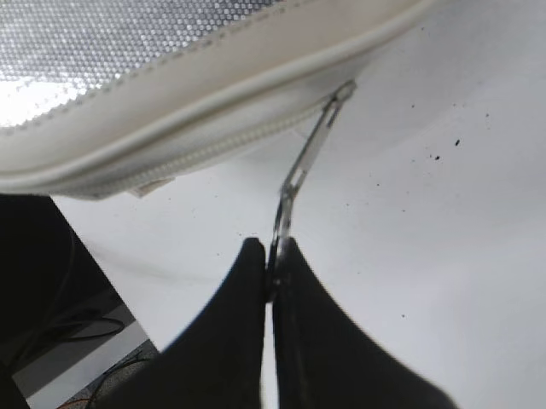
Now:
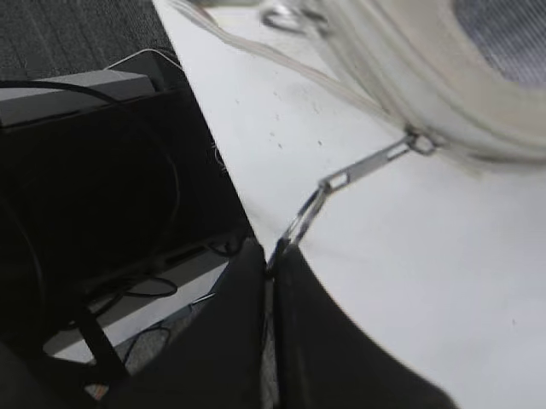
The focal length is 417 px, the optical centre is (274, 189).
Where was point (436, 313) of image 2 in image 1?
hidden
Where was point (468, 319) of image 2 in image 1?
hidden
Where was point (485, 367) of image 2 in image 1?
hidden
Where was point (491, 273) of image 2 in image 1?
[348, 259]
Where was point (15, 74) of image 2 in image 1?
out of view
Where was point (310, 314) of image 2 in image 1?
on the gripper
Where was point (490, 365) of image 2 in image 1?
hidden
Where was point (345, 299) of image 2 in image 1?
hidden
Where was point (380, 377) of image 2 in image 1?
on the gripper
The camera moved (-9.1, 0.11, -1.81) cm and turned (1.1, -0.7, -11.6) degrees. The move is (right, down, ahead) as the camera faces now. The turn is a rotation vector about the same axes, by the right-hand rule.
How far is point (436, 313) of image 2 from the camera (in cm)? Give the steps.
In image 1: hidden, so can't triangulate
Depth ~ 25.1 cm
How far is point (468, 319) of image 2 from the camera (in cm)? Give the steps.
In image 1: hidden, so can't triangulate
Depth ~ 24.8 cm
